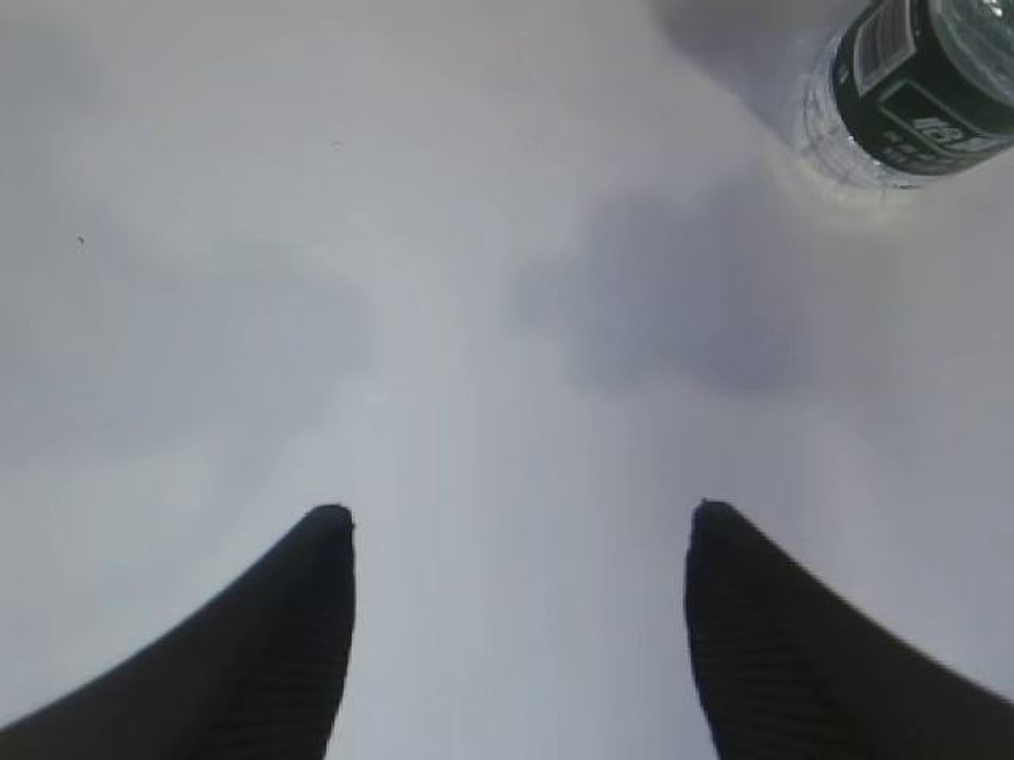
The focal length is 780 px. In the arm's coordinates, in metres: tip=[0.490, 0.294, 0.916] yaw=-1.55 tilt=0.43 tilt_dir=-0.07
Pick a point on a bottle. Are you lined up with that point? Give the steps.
Bottle: at (910, 91)
Spot straight below the gripper: (498, 471)
Error right in the picture ≈ 0.106 m
Error up in the picture ≈ 0.107 m
Picture right, in the arm's axes = (cos(yaw), sin(yaw)) = (cos(-1.55), sin(-1.55)) = (0.021, -1.000)
Picture up, in the arm's axes = (-sin(yaw), cos(yaw)) = (1.000, 0.021)
Move = error right * picture right + error up * picture up = 0.106 * (0.021, -1.000) + 0.107 * (1.000, 0.021) = (0.109, -0.104) m
New position = tip + move = (0.490, 0.294) + (0.109, -0.104) = (0.599, 0.190) m
Distance to move = sqrt(0.109^2 + (-0.104)^2) = 0.151 m
Lined up (within 0.02 m)? 0.151 >= 0.02, so no
